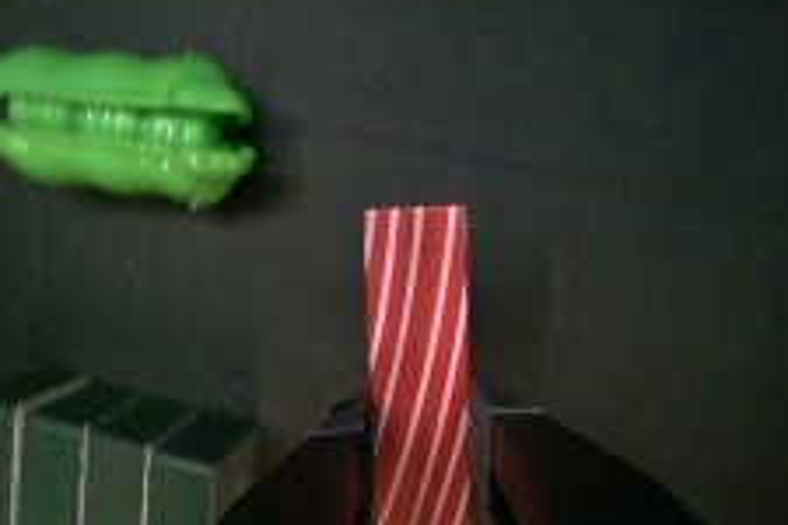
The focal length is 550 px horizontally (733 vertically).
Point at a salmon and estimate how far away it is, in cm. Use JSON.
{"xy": [418, 390], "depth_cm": 12.8}
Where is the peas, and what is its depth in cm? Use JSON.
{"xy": [110, 124], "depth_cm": 17.0}
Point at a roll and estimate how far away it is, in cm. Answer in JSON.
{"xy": [89, 474], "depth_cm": 17.0}
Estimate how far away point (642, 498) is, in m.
0.08
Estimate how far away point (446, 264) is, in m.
0.12
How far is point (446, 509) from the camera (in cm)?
12.9
